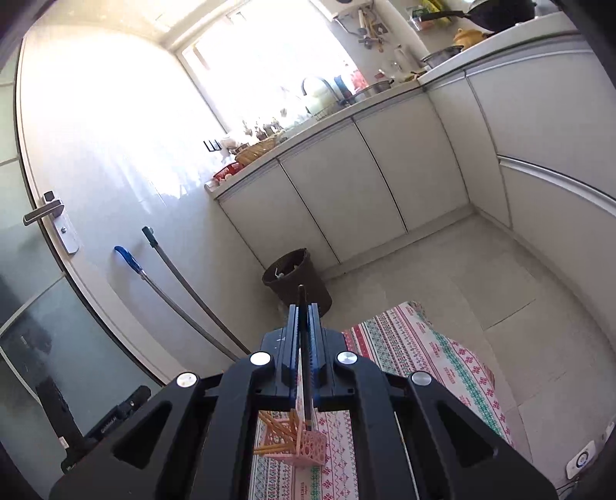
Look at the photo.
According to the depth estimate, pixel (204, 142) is 130.7 cm from the camera.
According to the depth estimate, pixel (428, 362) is 37.7 cm from the camera.
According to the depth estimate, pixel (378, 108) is 89.3 cm from the camera.
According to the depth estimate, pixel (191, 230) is 95.1 cm from the camera.
